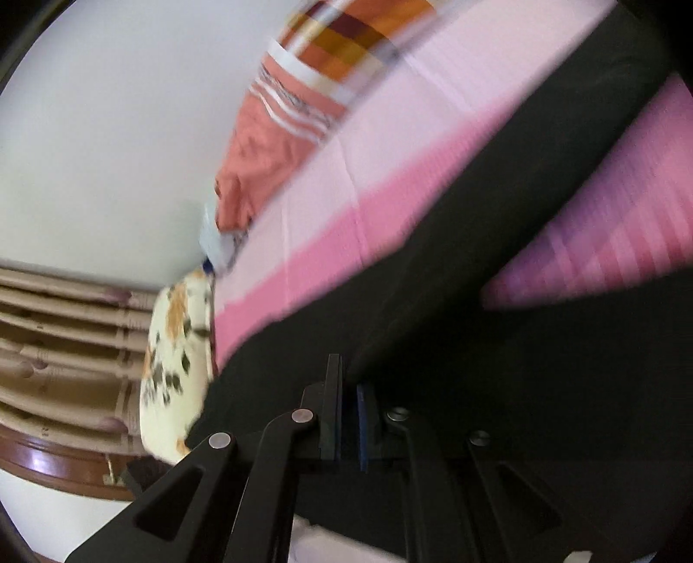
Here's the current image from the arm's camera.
The camera sees point (309, 115) at a depth of 306 mm.
From the lens, the pants at pixel (477, 368) is about 146 mm away.
The vector from the pants at pixel (477, 368) to point (309, 115) has a length of 358 mm.
From where the picture was taken, point (359, 77) is about 259 mm away.
